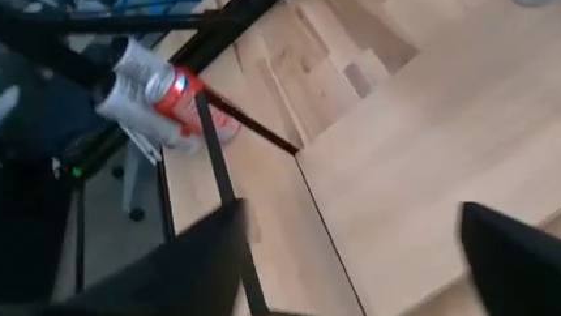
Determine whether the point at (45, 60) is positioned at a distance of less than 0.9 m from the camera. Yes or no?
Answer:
Yes.
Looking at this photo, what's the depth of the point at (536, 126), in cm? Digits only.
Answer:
30.2
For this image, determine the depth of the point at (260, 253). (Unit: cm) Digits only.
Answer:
49.1
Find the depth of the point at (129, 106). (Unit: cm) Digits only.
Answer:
54.9
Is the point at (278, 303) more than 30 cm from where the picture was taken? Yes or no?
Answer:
Yes.
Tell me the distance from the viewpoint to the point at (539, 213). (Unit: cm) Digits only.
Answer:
27.9
